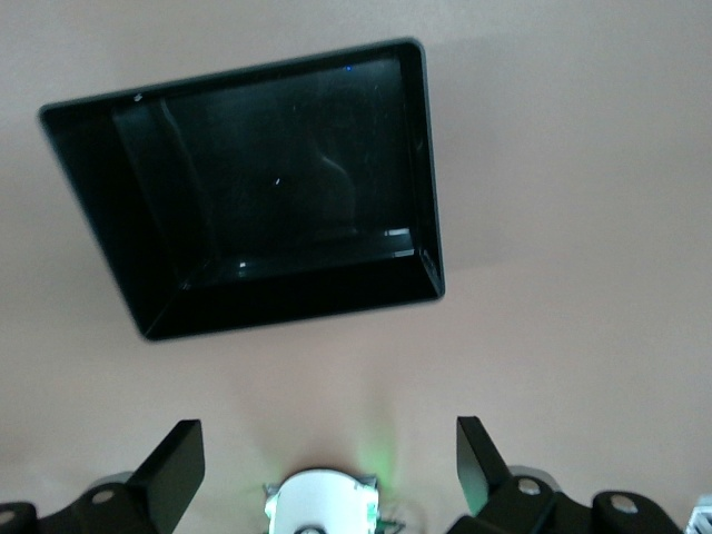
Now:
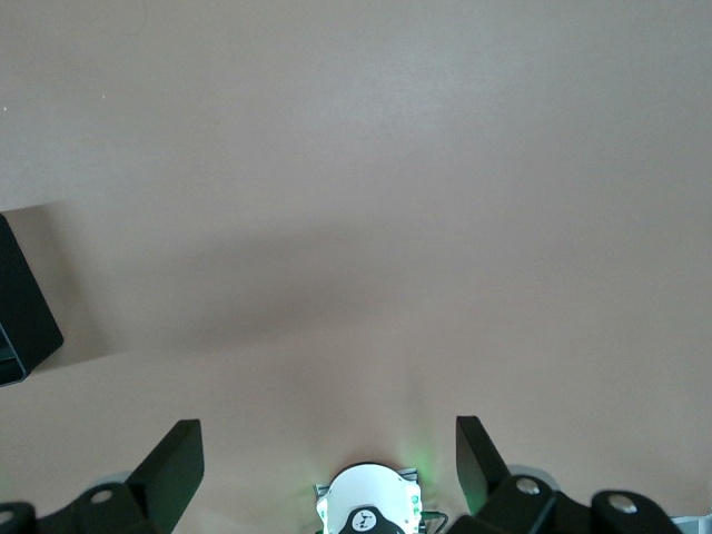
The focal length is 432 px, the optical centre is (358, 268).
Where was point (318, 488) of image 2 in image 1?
[268, 487]
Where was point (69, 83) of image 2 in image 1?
out of view
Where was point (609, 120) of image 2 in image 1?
[663, 87]
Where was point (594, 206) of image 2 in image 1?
[621, 203]
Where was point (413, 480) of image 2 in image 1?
[371, 484]
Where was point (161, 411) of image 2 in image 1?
[86, 406]
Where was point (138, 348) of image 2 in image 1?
[49, 342]
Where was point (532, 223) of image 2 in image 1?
[537, 220]
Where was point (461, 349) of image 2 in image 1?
[434, 360]
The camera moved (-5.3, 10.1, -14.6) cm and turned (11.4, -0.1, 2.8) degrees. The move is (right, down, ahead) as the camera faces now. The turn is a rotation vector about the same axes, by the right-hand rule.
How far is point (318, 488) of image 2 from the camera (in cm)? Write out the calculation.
In image 1: (268, 487)
Lens distortion: small
Without the rotation = (268, 487) rotated by (-11.4, 0.1, -2.8) degrees = (271, 614)
Shift in y = 614 − 488 = 126 px
Pixels from centre = 614 − 268 = 346 px
Depth = (focal length × move down − pixels from centre × move ahead) ÷ shift = (432 × 10.1 − 346 × (-14.6)) ÷ 126 = (4363.2 − (-5051.6)) ÷ 126 = 9414.8 ÷ 126 = 74.7 cm
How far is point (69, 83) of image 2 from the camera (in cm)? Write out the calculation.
In image 1: out of view, so can't triangulate
Estimated depth ≈ 58.5 cm
